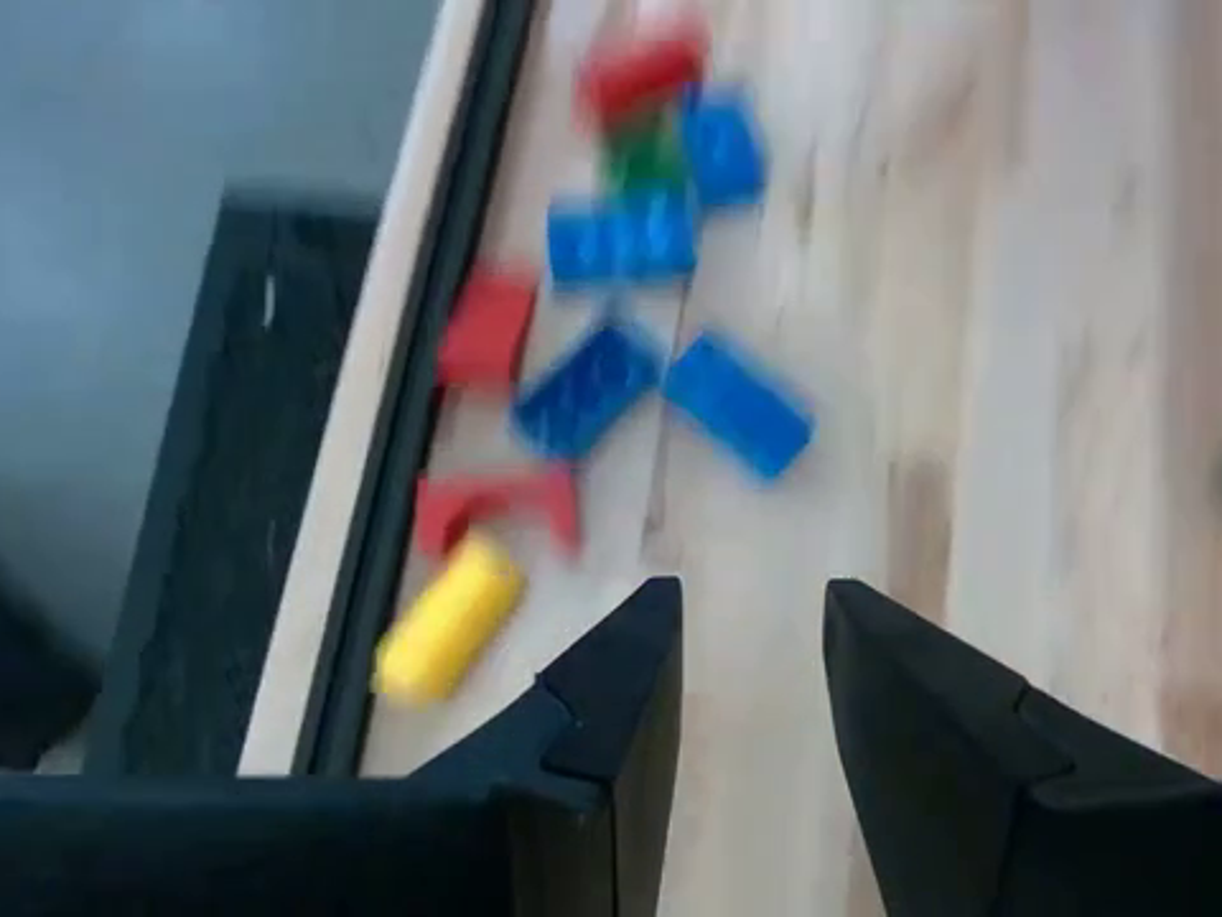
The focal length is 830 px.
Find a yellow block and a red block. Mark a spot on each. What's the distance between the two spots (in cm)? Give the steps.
Yellow block: pixel (444, 632), depth ≈ 30.9 cm
Red block: pixel (459, 497), depth ≈ 31.9 cm
Difference in the image plane ≈ 5.0 cm
Depth difference = 31.9 - 30.9 = 1.0 cm
Total distance = √(difference in the image plane² + depth difference²) = √(5.0² + 1.0²) = 5.1 cm
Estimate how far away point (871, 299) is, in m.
0.38
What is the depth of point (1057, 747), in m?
0.06
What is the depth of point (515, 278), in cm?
36.8
